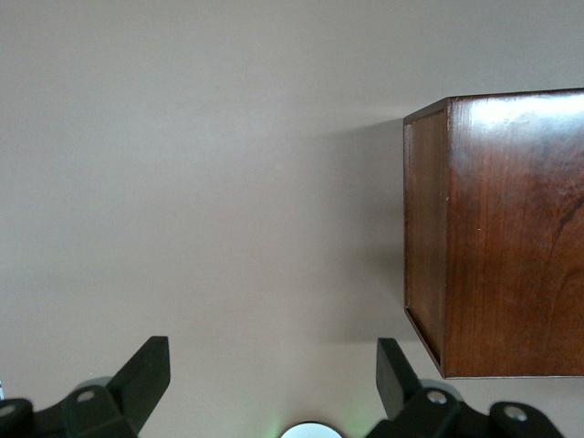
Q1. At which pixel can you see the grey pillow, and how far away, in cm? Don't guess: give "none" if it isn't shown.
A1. none

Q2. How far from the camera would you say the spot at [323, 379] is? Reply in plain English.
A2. From the lens, the spot at [323, 379] is about 69.0 cm away.

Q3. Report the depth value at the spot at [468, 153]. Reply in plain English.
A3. From where the picture was taken, the spot at [468, 153] is about 39.7 cm away.

